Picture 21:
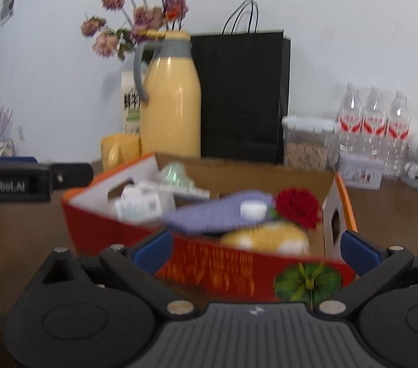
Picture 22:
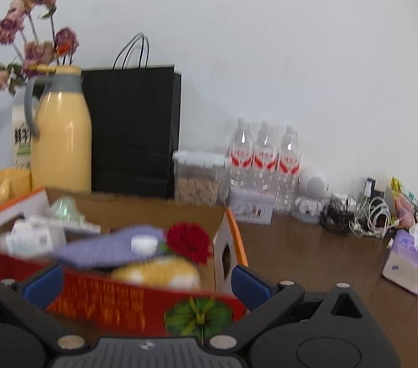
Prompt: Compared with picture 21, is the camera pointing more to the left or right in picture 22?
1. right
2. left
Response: 1

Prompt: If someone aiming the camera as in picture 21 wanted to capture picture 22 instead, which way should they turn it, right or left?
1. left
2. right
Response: 2

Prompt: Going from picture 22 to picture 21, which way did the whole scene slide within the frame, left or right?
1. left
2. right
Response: 2

